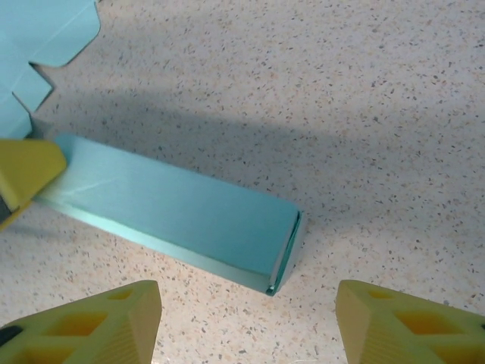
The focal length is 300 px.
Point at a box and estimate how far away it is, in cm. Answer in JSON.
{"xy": [175, 213], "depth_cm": 14.0}
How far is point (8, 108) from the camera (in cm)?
32.6
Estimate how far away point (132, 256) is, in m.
0.257
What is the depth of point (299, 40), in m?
0.272
